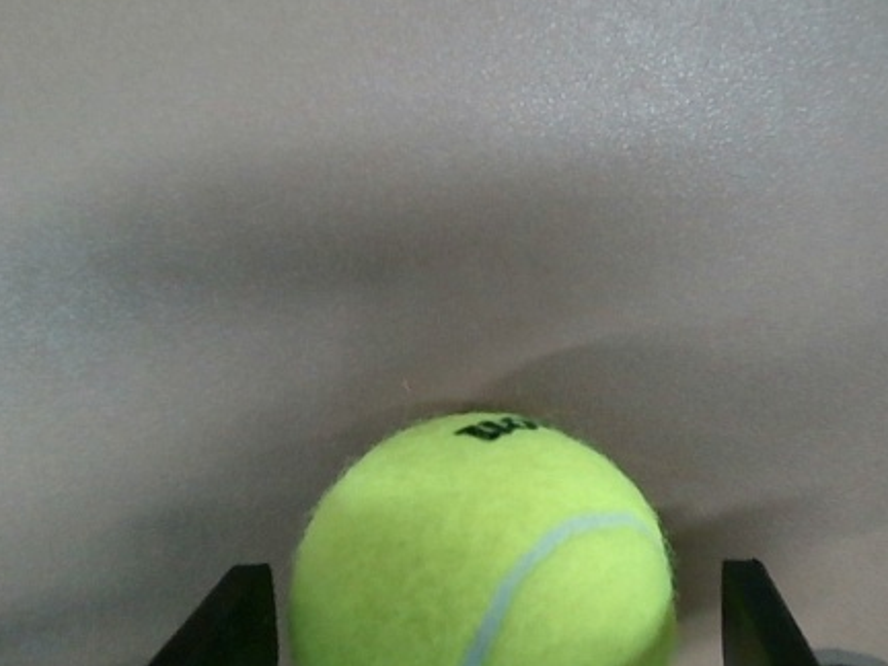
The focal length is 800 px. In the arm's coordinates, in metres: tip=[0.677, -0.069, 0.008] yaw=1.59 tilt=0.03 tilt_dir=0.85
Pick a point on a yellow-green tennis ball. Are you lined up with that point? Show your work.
Yellow-green tennis ball: pixel (486, 619)
Spot straight below the gripper: (499, 582)
Gap right in the picture ≈ -0.001 m
Gap up in the picture ≈ 0.017 m (measured in the arm's xy plane; from this camera angle, the point appears below the landing spot)
Picture right, in the arm's axes = (cos(yaw), sin(yaw)) = (cos(1.59), sin(1.59)) = (-0.019, 1.000)
Picture up, in the arm's axes = (-sin(yaw), cos(yaw)) = (-1.000, -0.019)
Move = gap right × picture right + gap up × picture up = -0.001 × (-0.019, 1.000) + 0.017 × (-1.000, -0.019) = (-0.017, -0.001) m
Goal = tip + move = (0.677, -0.069) + (-0.017, -0.001) = (0.660, -0.070) m
Length of the move = √((-0.017)² + (-0.001)²) = 0.017 m
Lined up (within 0.02 m)? 0.017 < 0.02, so yes
